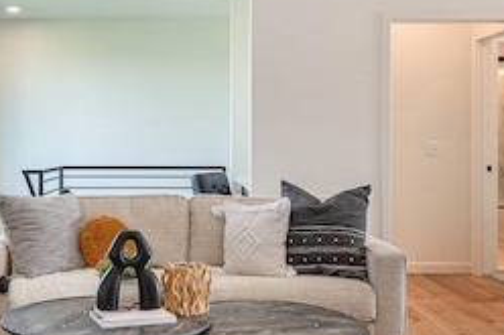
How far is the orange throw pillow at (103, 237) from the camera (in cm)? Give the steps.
Endpoints: (115, 216), (86, 265)
Actual span ≈ 29.3 cm
Apparent span = √((115 - 86)² + (265 - 216)²) = 57 px
Focal length ≈ 720 px
Depth = focal length · actual span / apparent span = 720 · 29.3 / 57 = 370.1 cm
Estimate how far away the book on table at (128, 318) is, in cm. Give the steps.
Endpoints: (91, 319), (177, 317)
Actual span ≈ 30.2 cm
Apparent span = √((177 - 91)² + (319 - 317)²) = 86 px
Depth = focal length · actual span / apparent span = 720 · 30.2 / 86 = 252.8 cm
